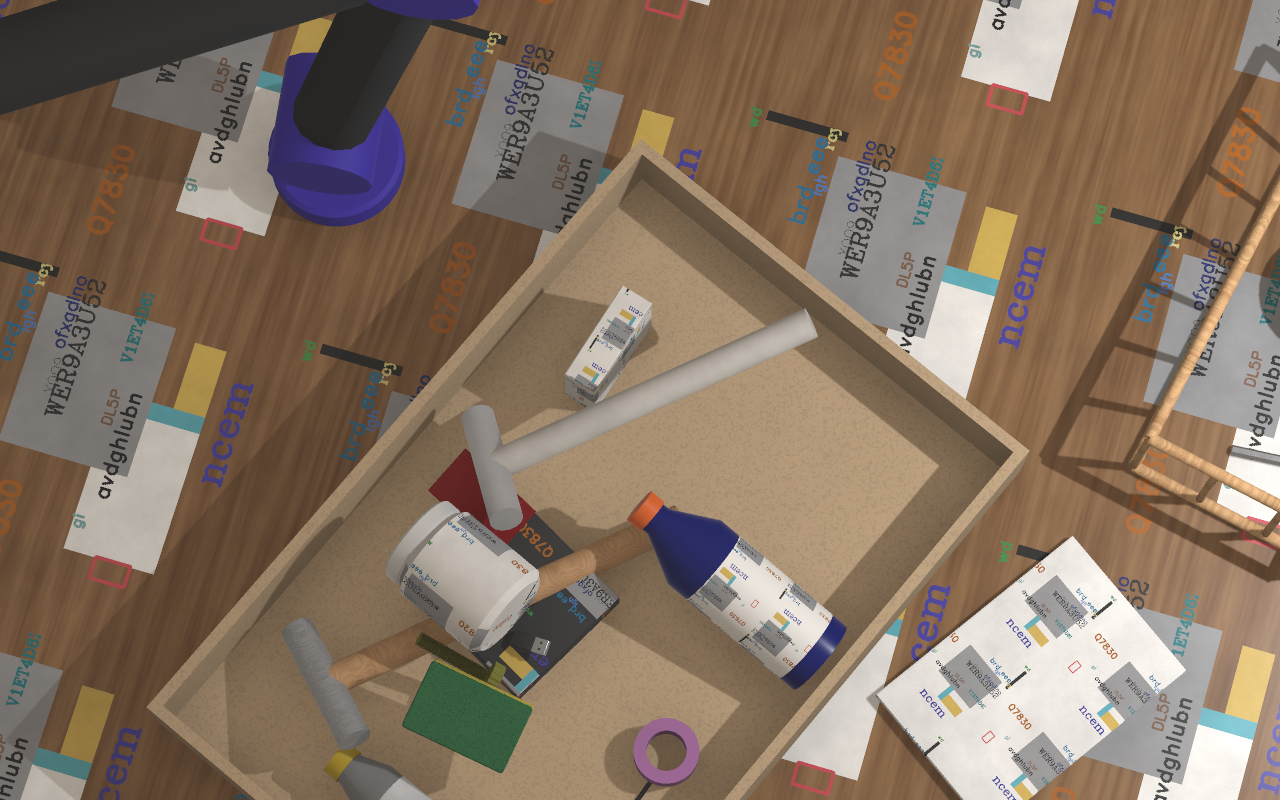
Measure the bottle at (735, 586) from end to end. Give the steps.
Real size ~ 19.0 cm
Endpoints: (638, 504), (824, 661)
Apparent size = sqrt((824 - 638)**2 + (661 - 504)**2) = 243 px
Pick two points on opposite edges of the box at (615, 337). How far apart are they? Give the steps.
Real size ~ 10.0 cm
Endpoints: (575, 400), (642, 297)
Apparent size = sqrt((642 - 575)**2 + (400 - 297)**2) = 123 px
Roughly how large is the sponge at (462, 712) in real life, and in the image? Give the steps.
Real size ~ 8.7 cm
Endpoints: (417, 691), (518, 739)
Apparent size = sqrt((518 - 417)**2 + (739 - 691)**2) = 112 px
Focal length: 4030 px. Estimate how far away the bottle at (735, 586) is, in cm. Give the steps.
Distance = focal length * real size / apparent size = 4030 * 19.0 / 243 = 315.1 cm
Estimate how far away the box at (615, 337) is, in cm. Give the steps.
Distance = focal length * real size / apparent size = 4030 * 10.0 / 123 = 327.6 cm
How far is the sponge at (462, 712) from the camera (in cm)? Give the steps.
Distance = focal length * real size / apparent size = 4030 * 8.7 / 112 = 313.0 cm
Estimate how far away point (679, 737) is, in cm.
319.4
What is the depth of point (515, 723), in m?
3.125
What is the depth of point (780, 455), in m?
3.258
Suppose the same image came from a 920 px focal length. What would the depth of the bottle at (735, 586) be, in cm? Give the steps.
Distance = focal length * real size / apparent size = 920 * 19.0 / 243 = 71.9 cm
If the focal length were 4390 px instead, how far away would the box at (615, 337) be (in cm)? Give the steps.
Distance = focal length * real size / apparent size = 4390 * 10.0 / 123 = 356.9 cm
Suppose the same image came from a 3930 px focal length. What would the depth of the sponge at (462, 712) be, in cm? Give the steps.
Distance = focal length * real size / apparent size = 3930 * 8.7 / 112 = 305.3 cm
